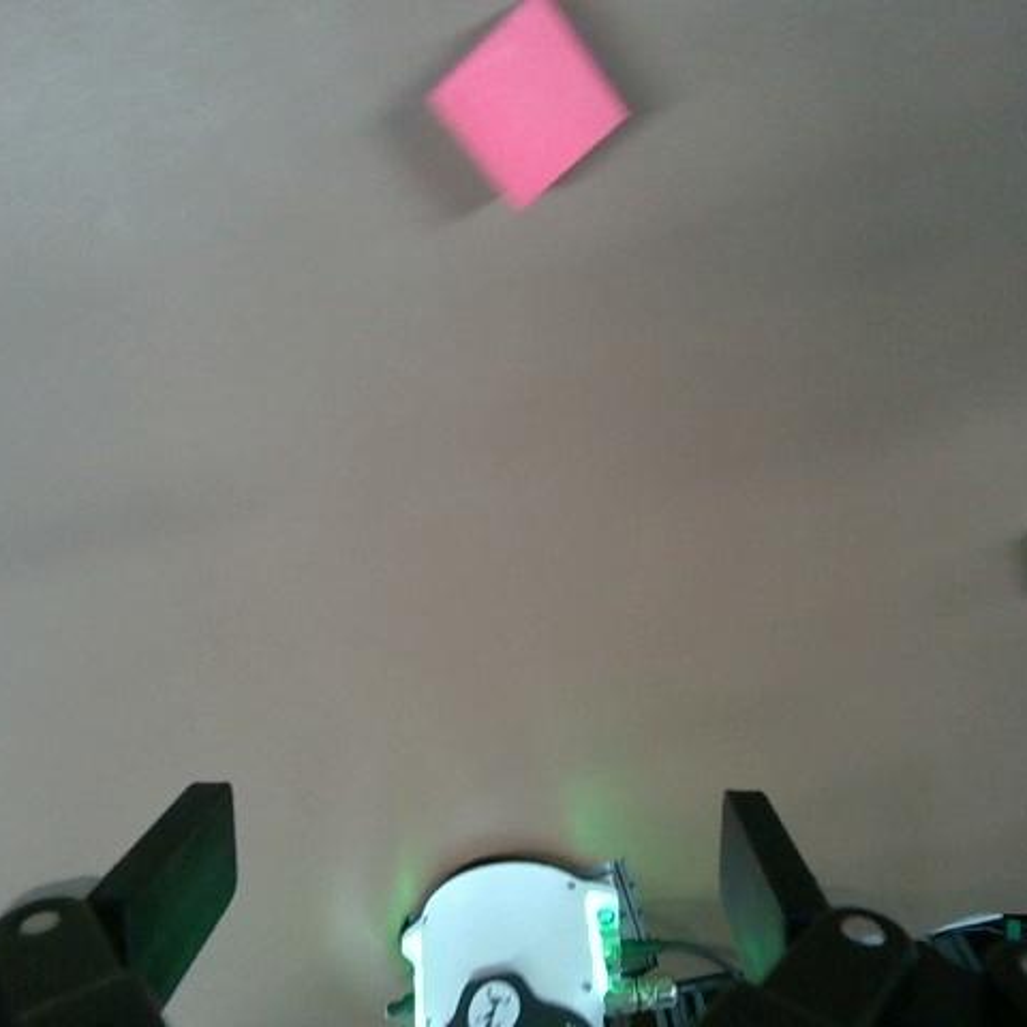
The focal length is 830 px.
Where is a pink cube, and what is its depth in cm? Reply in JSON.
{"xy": [527, 101], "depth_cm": 34.1}
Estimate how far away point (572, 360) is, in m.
0.462
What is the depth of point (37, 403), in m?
0.449
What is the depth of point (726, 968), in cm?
76.5
